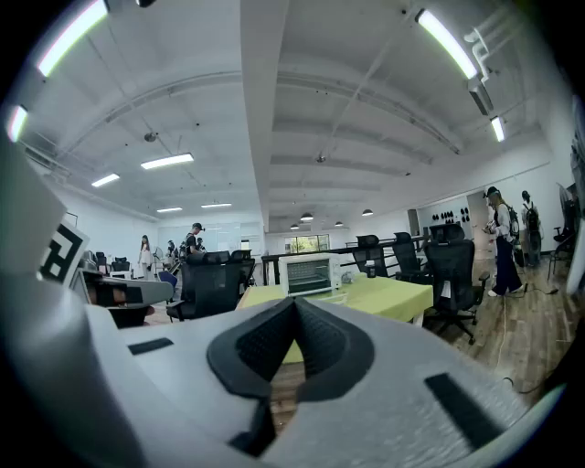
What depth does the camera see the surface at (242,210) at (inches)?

222.5 in

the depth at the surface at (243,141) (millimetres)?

2967 mm

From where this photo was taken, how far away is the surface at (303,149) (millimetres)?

3511 mm

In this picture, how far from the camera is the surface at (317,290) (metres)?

0.996 m

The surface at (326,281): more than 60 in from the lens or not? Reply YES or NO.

NO

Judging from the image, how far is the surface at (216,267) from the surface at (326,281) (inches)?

51.4 in

